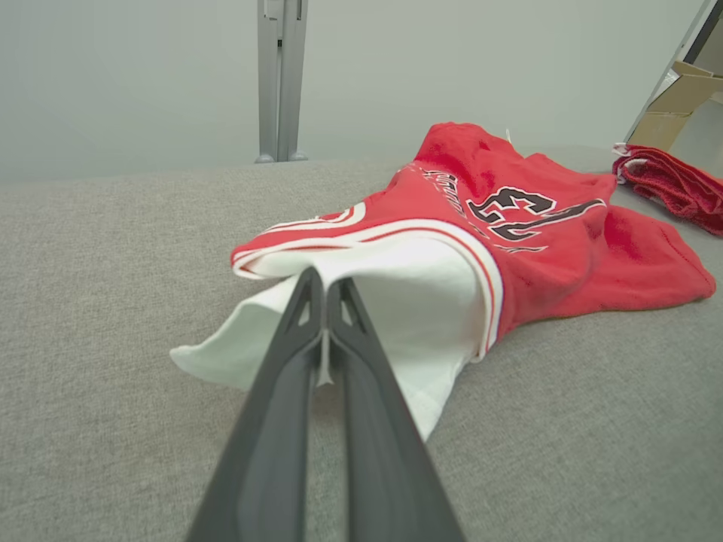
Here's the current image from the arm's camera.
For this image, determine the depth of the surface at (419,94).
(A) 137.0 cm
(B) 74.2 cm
(B) 74.2 cm
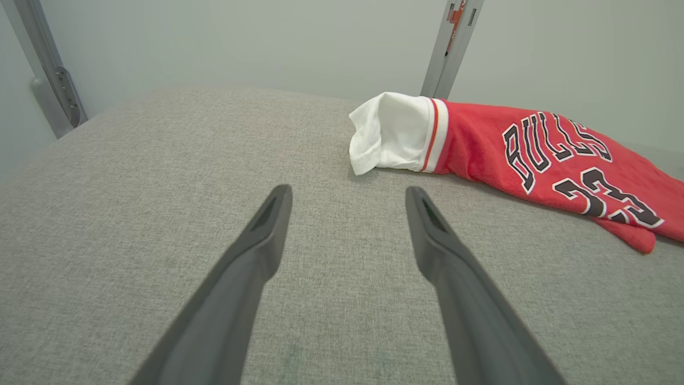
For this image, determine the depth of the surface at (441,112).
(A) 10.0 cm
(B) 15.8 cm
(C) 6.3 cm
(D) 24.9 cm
(D) 24.9 cm
